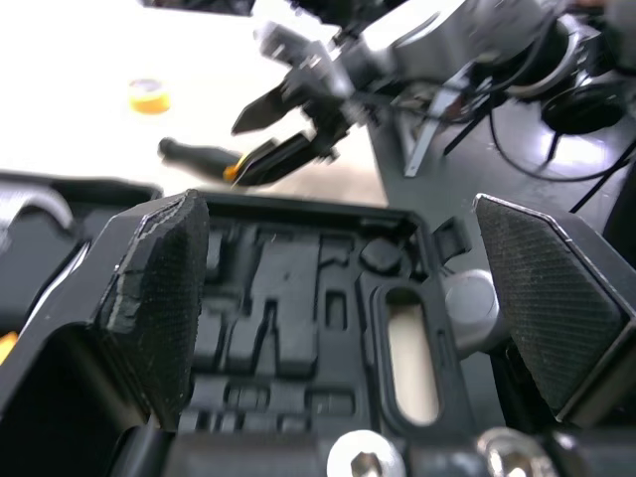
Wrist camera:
Q: What distance is the spot at pixel (577, 374) from the camera at?
A: Roughly 6.5 centimetres
Q: Estimate the extra distance from the camera to the spot at pixel (404, 36) compared with the spot at pixel (316, 340).
A: Roughly 3.7 centimetres
Q: How far is the spot at pixel (509, 283) from where the picture was taken?
A: Roughly 8.6 centimetres
Q: What distance separates the spot at pixel (234, 243) from the camera?
A: Roughly 28.6 centimetres
Q: How far into the scene is the spot at pixel (438, 340), counting from the camera?
A: Roughly 24.0 centimetres
